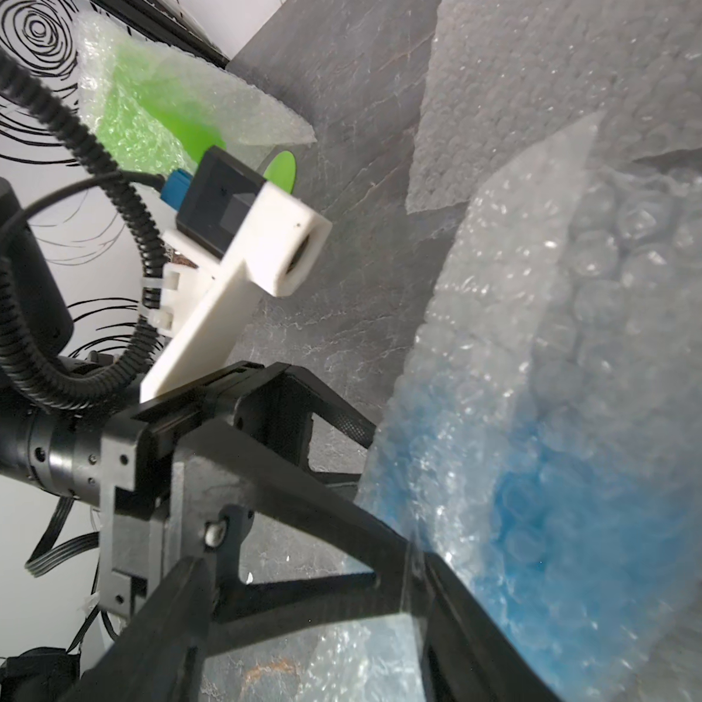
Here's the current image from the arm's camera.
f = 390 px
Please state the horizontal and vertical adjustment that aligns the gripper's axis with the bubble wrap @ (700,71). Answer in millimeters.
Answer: Right by 145 millimeters and up by 109 millimeters
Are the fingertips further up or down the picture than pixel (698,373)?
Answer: Down
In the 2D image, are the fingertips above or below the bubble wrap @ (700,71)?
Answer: Below
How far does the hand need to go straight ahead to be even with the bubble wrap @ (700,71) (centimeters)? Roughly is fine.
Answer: 11 centimeters
